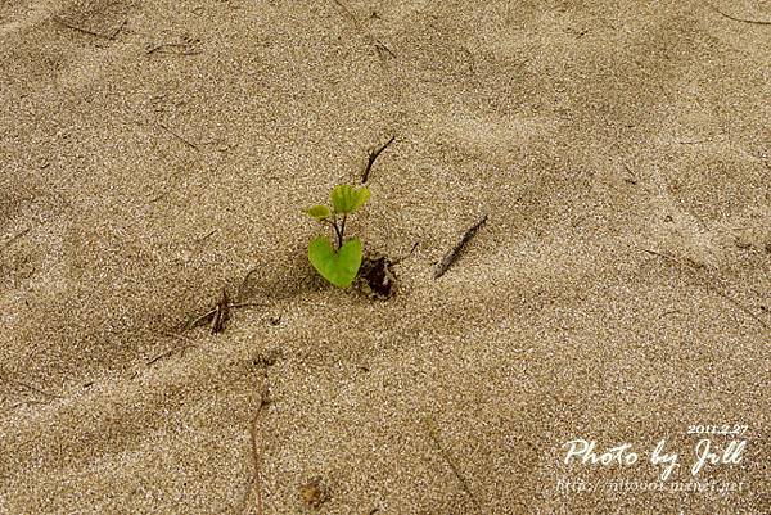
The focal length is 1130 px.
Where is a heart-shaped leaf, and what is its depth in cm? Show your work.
Position in the image: (336, 260)
Edge pixels: (309, 248), (357, 270)
Size in the image = sqrt((357 - 309)**2 + (270 - 248)**2) = 53 px
True size ~ 3.0 cm
Distance from the camera = focal length * true size / size in the image = 1130 * 3.0 / 53 = 64.0 cm
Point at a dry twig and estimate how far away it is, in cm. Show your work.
Position in the image: (458, 248)
Edge pixels: (434, 278), (486, 215)
Size in the image = sqrt((486 - 434)**2 + (278 - 215)**2) = 82 px
True size ~ 4.8 cm
Distance from the camera = focal length * true size / size in the image = 1130 * 4.8 / 82 = 66.1 cm
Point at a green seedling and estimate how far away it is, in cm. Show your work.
Position in the image: (339, 248)
Edge pixels: (333, 283), (343, 184)
Size in the image = sqrt((343 - 333)**2 + (283 - 184)**2) = 100 px
True size ~ 5.6 cm
Distance from the camera = focal length * true size / size in the image = 1130 * 5.6 / 100 = 63.3 cm
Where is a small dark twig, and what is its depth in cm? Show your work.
Position in the image: (709, 285)
Edge pixels: (643, 249), (769, 328)
Size in the image = sqrt((769 - 643)**2 + (328 - 249)**2) = 149 px
True size ~ 8.7 cm
Distance from the camera = focal length * true size / size in the image = 1130 * 8.7 / 149 = 66.0 cm
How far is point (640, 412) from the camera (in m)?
0.612
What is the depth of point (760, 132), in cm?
73.8
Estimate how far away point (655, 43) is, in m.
0.793
